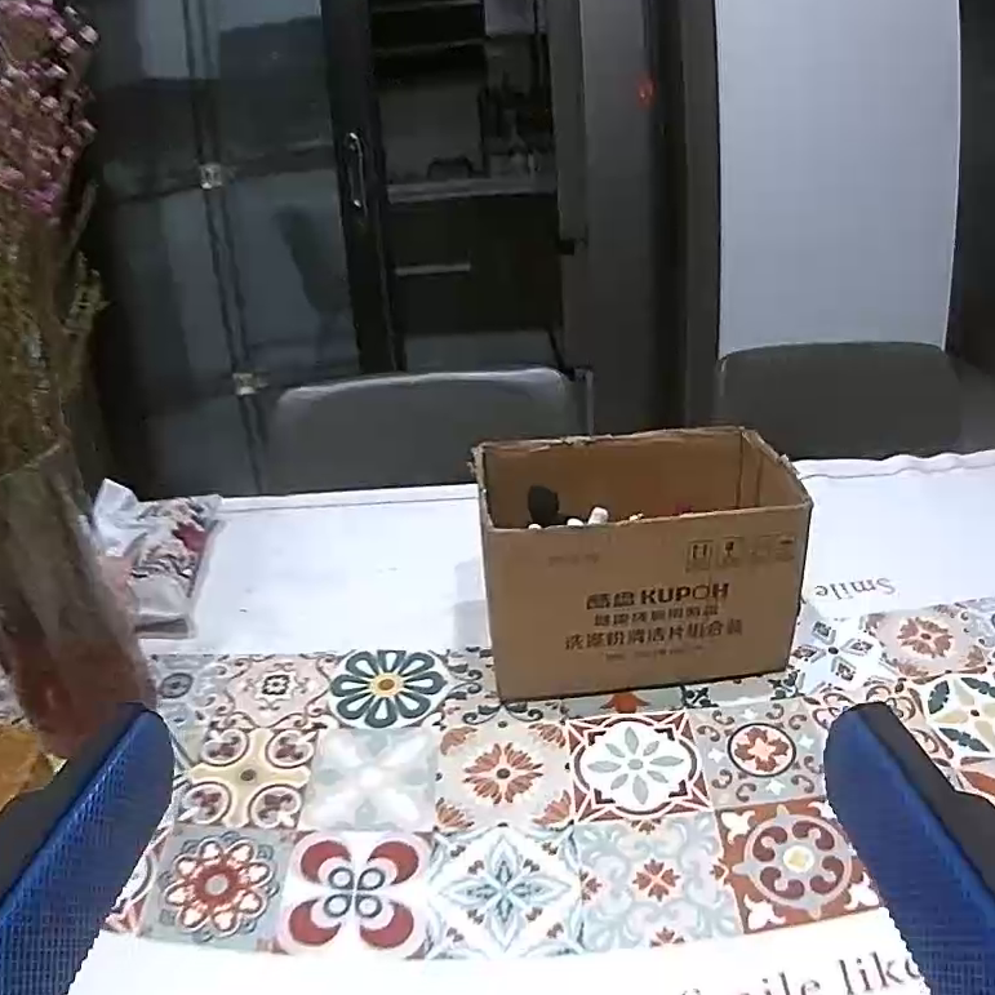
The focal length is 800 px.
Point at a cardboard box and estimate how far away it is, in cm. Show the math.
Position in the image: (661, 599)
Edges: (484, 573), (806, 547)
Apparent span = sqrt((806 - 484)^2 + (573 - 547)^2) = 323 px
Real span: about 22.6 cm
Distance = focal length * real span / apparent span = 800 * 22.6 / 323 = 56.0 cm
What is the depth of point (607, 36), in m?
1.586
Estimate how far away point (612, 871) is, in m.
0.442
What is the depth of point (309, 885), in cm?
44.3
